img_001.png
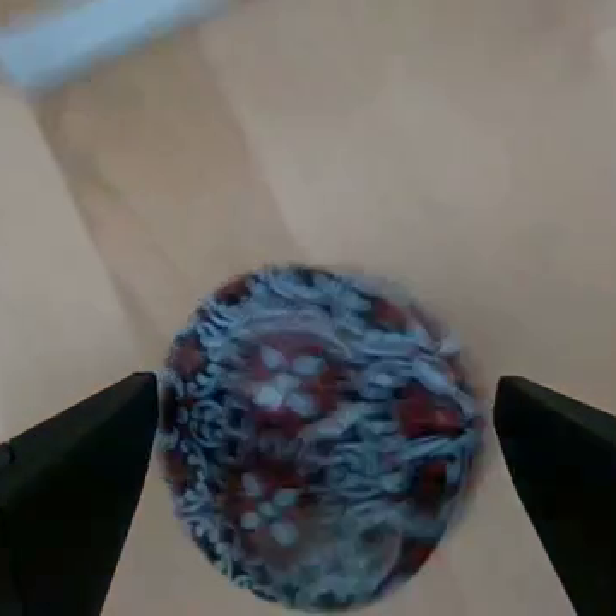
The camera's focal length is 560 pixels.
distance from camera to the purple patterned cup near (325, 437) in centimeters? 10.2
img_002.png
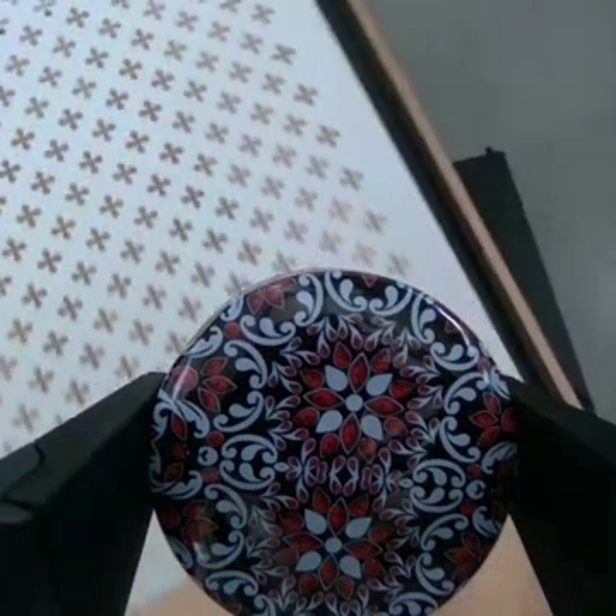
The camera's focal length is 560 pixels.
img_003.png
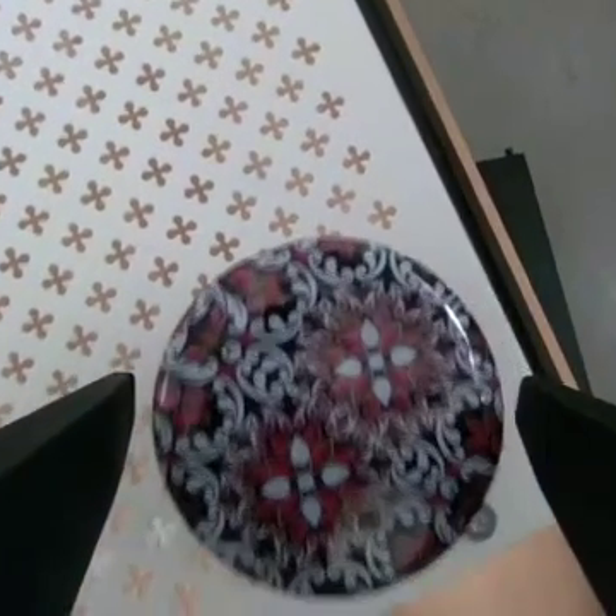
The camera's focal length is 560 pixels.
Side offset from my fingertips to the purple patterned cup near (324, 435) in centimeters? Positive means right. -0.3
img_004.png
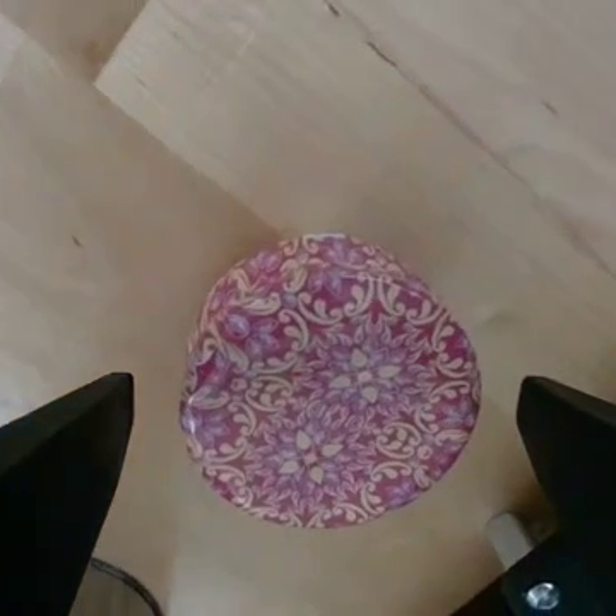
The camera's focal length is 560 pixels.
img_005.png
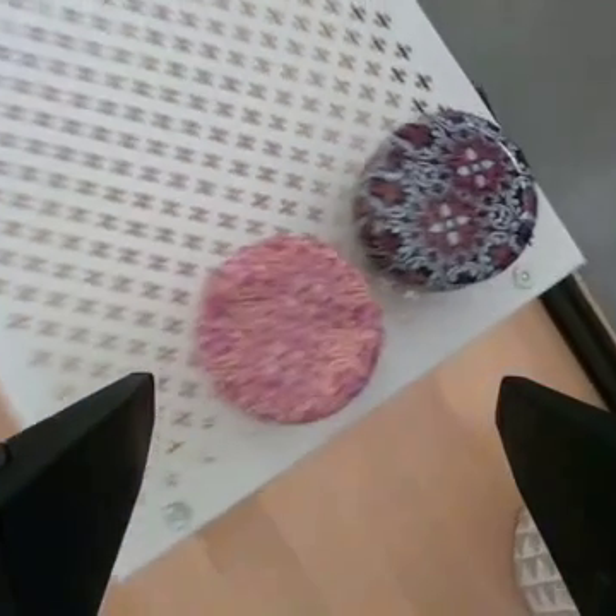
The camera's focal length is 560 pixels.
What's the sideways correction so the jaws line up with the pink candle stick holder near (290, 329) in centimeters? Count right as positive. -0.8
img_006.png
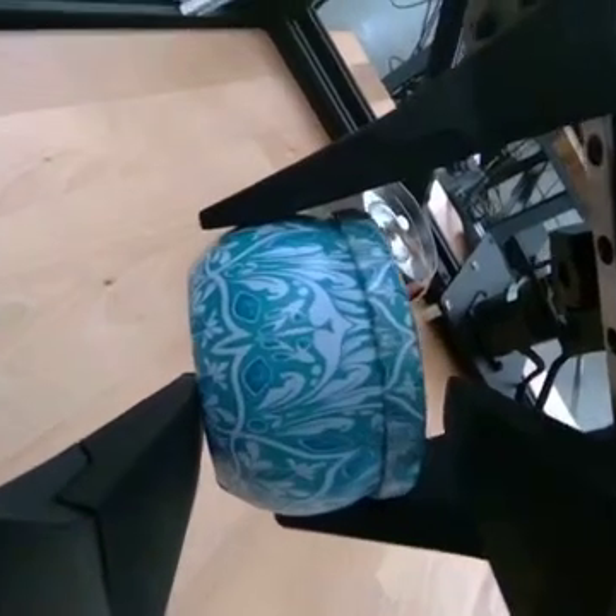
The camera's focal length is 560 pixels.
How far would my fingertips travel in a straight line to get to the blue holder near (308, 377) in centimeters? 1.7
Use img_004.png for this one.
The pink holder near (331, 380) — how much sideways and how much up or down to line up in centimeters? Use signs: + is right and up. -0.1, 0.8
